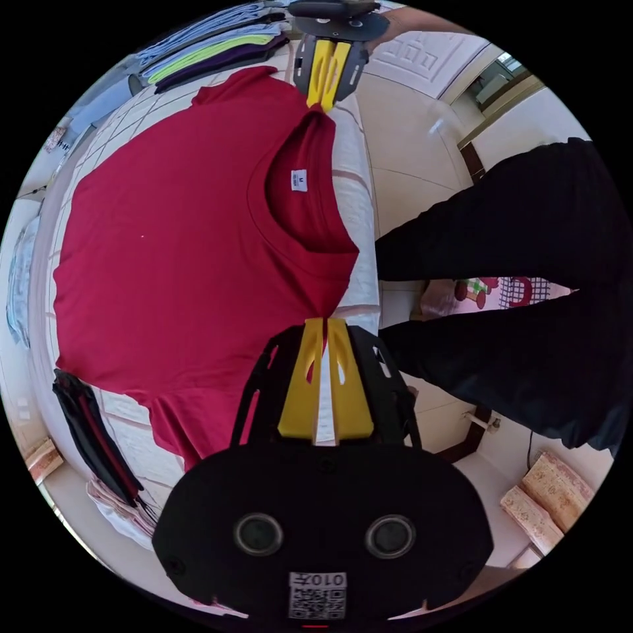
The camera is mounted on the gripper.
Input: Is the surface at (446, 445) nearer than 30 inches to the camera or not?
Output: nope
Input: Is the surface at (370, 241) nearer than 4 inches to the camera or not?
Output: nope
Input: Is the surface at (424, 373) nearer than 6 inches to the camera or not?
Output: nope
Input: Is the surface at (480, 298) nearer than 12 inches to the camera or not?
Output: nope
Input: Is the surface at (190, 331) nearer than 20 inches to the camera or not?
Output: yep
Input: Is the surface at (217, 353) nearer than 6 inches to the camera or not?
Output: nope
